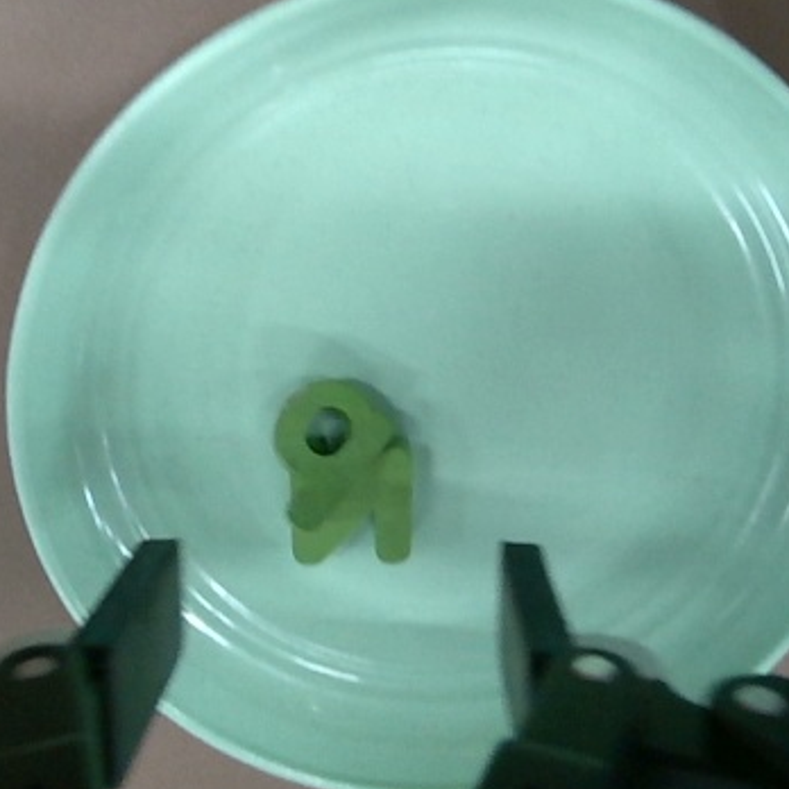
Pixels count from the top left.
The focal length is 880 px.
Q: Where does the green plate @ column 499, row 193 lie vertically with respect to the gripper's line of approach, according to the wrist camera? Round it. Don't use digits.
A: eight centimetres up
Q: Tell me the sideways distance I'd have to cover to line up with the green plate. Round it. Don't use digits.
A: four centimetres right
